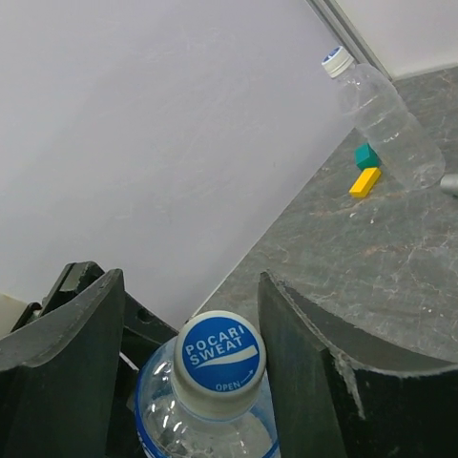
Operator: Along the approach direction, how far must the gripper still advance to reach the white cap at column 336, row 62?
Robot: It's 37 cm.
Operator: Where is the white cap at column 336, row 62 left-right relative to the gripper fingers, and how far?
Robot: From here, 16 cm right.
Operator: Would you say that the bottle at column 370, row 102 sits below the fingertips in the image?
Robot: No.
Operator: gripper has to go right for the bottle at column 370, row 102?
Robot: Yes.
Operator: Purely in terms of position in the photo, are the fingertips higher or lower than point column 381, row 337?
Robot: The fingertips are higher in the photo.
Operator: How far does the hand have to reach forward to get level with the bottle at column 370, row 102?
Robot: It's 34 cm.
